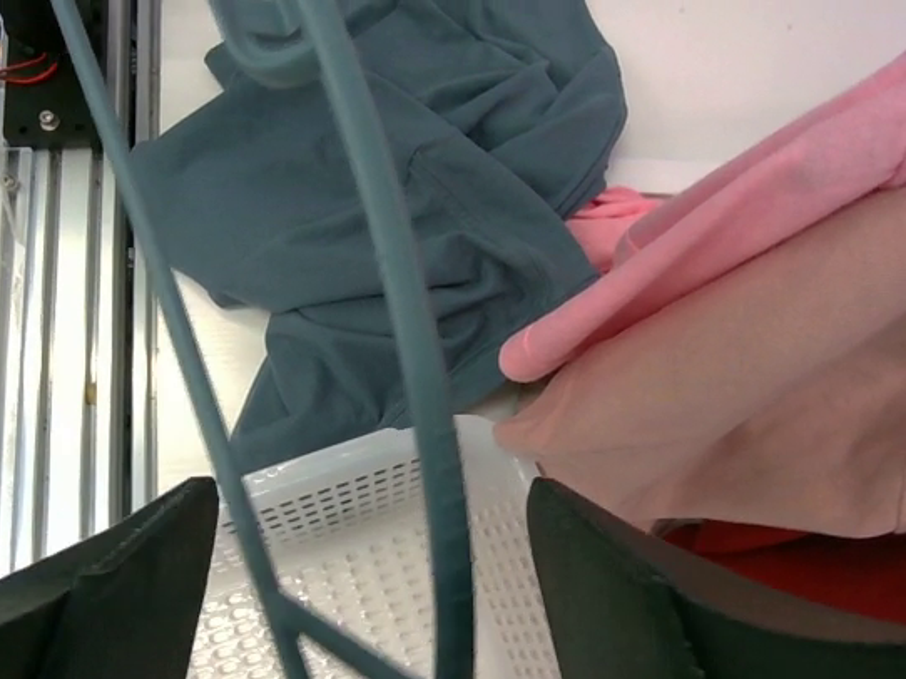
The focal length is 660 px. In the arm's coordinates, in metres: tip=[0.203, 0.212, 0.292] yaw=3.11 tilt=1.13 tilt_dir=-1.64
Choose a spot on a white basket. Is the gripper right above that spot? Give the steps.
White basket: at (340, 509)
Where the gripper would land: (344, 550)
Gap right in the image ≈ -0.004 m
Gap up in the image ≈ 0.021 m
Image right, in the arm's axes = (cos(yaw), sin(yaw)) = (cos(3.11), sin(3.11)) = (-1.000, 0.032)
Image up, in the arm's axes = (-sin(yaw), cos(yaw)) = (-0.032, -1.000)
Move = gap right · image right + gap up · image up = -0.004 · (-1.000, 0.032) + 0.021 · (-0.032, -1.000) = (0.003, -0.021) m
Goal = tip + move = (0.203, 0.212) + (0.003, -0.021) = (0.206, 0.191) m
Distance to move = √(0.003² + (-0.021)²) = 0.021 m
Lined up (within 0.02 m)? 0.021 ≥ 0.02, so no
